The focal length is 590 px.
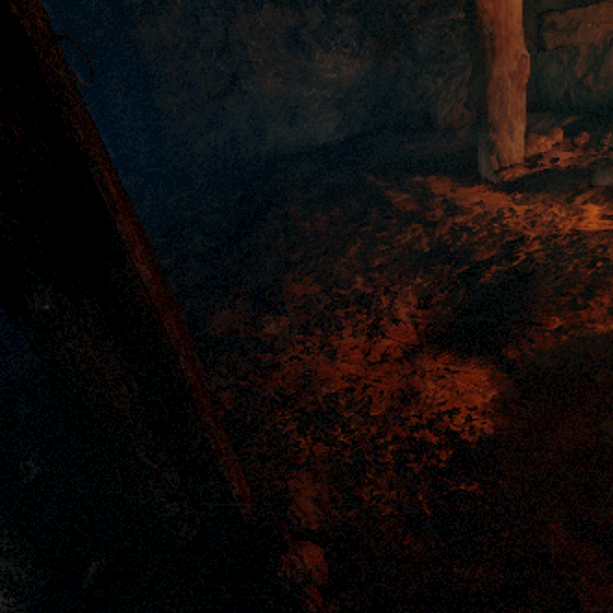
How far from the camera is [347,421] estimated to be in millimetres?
3236

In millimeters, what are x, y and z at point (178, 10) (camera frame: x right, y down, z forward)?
(-1455, -3163, 7013)

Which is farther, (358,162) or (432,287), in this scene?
(358,162)

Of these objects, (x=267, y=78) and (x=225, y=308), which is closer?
(x=225, y=308)

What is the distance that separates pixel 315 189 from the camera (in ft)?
19.6

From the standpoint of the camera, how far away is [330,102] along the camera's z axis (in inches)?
278

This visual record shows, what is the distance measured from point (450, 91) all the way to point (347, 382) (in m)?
3.91

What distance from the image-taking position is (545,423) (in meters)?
2.85

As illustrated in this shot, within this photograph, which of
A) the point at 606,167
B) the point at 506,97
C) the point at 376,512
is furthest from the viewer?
the point at 506,97

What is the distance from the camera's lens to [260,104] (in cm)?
728

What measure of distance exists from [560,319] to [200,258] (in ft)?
10.1

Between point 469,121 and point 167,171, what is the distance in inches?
143

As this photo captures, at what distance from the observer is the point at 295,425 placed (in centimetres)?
330

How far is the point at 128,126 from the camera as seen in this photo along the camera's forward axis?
8377 mm

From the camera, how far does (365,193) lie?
18.3 feet

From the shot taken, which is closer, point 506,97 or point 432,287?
point 432,287

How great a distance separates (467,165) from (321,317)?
96.6 inches

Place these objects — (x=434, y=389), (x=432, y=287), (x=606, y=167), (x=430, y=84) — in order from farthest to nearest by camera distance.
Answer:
(x=430, y=84) → (x=606, y=167) → (x=432, y=287) → (x=434, y=389)

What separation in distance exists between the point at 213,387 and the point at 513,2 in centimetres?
349

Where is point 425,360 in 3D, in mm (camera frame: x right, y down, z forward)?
(671, 340, 3576)

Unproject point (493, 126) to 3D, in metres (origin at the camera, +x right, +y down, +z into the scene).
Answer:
(1.43, -1.35, 5.27)

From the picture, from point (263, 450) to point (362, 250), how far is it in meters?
2.21

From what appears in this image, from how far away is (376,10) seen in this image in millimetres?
6328
